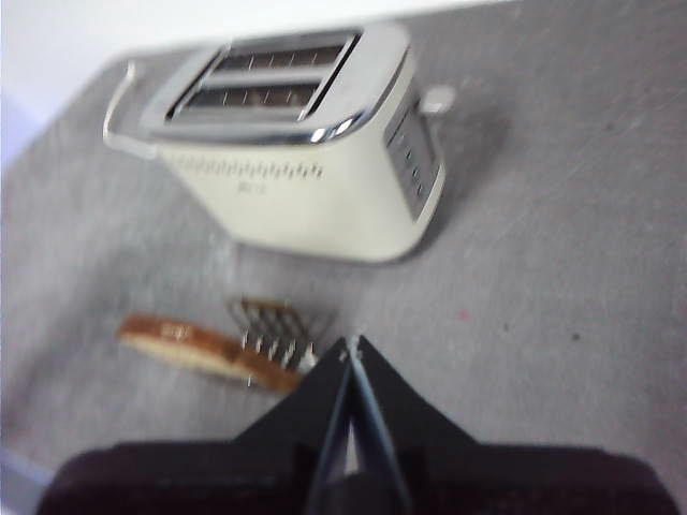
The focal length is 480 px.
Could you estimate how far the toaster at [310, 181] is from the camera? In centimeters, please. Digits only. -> 39.3
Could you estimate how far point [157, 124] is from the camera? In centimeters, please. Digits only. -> 43.7
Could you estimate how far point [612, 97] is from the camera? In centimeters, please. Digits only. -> 51.8
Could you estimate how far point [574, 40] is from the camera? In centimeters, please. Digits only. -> 59.1
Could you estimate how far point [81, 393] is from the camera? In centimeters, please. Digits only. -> 52.2
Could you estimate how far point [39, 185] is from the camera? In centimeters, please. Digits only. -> 83.5
